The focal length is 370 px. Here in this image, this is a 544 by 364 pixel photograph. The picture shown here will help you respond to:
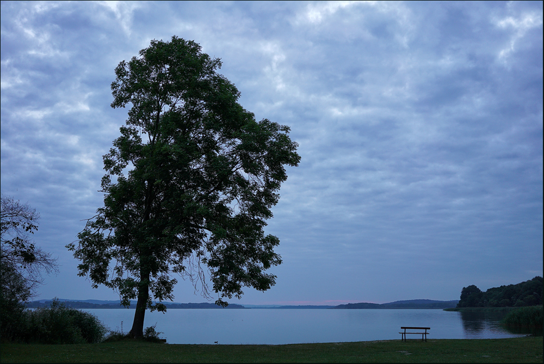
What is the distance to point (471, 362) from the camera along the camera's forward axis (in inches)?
544

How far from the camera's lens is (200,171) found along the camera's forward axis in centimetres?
2361

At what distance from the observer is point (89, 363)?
1380 cm

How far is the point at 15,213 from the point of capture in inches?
828

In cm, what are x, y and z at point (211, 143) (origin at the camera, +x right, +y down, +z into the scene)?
(-386, -246, 2373)

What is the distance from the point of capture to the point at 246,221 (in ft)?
80.5

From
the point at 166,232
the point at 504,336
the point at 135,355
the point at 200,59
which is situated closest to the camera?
the point at 135,355

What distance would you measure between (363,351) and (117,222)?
15385mm

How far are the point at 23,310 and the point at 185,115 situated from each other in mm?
15156

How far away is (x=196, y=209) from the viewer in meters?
21.4

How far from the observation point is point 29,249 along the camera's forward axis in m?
21.3

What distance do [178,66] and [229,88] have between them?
363 centimetres

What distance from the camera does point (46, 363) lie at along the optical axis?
44.5 ft

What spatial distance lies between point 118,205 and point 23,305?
7794 mm

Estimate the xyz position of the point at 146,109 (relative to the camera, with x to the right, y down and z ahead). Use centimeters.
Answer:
(-819, -471, 2416)

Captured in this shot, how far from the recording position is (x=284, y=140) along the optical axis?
75.2 feet

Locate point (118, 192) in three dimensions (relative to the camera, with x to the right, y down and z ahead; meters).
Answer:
(-9.25, 0.61, 22.34)

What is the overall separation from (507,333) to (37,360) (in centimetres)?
4402

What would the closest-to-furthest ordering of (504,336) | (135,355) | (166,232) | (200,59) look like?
(135,355) < (166,232) < (200,59) < (504,336)

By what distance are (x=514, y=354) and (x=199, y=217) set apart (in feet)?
57.0

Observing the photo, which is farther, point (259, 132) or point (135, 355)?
point (259, 132)

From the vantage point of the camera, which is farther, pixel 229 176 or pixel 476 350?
pixel 229 176
